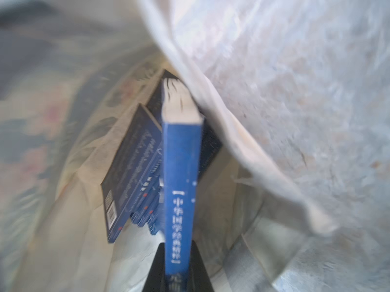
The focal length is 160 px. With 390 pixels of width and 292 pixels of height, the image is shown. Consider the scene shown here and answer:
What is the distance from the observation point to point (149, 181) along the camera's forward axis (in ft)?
0.636

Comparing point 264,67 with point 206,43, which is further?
point 206,43

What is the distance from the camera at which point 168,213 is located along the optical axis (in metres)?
0.059

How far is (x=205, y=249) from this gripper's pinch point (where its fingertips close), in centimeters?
12.3

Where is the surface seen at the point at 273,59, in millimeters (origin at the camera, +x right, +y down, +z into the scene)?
(97, -102, 223)

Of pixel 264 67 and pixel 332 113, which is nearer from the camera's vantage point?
pixel 332 113

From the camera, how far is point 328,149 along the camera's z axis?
0.529ft

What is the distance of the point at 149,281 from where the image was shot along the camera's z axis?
0.198 feet

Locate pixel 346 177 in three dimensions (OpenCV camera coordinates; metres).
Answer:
(0.123, 0.024, 0.148)

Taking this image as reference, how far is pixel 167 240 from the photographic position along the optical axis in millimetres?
63

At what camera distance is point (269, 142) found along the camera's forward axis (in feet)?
0.639

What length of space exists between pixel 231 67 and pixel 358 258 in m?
0.244

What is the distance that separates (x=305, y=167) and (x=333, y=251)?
0.213 feet

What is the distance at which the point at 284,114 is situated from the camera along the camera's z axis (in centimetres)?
19.4

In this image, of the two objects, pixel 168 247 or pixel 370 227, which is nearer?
pixel 168 247

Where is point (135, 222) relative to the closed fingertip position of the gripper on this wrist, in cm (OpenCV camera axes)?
(-7.0, 4.0, 11.4)

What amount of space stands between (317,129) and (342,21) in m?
0.107

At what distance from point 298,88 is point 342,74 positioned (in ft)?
0.110

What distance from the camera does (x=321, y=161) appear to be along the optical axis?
0.161 m

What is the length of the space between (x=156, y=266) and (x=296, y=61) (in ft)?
0.768

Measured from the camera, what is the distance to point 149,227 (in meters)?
0.212

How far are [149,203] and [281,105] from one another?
190 mm

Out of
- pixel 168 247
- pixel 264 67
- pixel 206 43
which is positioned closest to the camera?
pixel 168 247

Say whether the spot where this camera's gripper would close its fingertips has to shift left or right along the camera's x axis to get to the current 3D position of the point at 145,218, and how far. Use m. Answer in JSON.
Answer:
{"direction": "left", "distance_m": 0.054}

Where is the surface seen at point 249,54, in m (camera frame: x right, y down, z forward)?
(0.076, -0.124, 0.252)

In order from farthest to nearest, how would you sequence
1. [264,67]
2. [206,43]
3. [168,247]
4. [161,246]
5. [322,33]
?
[206,43] → [264,67] → [322,33] → [161,246] → [168,247]

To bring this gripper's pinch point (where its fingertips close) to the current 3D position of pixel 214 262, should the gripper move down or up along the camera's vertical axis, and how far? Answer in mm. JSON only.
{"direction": "down", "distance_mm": 72}
